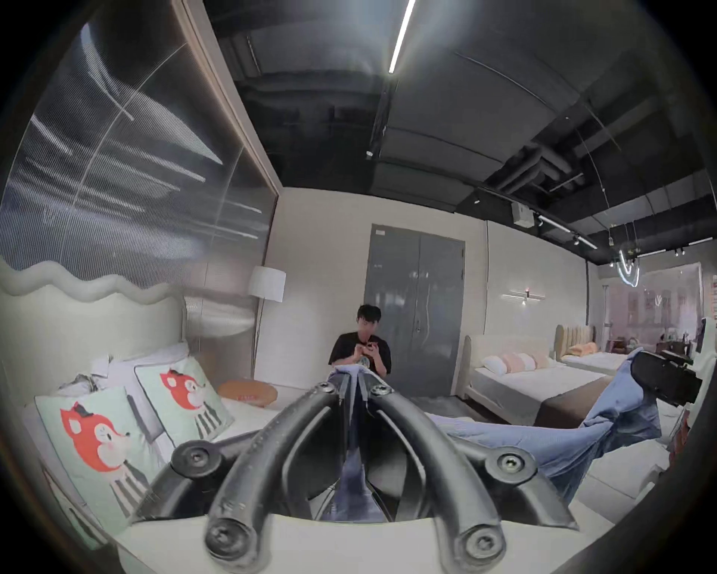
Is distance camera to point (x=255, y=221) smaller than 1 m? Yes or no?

no

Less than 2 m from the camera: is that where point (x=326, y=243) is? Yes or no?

no

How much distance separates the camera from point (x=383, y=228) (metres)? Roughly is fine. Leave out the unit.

2.9

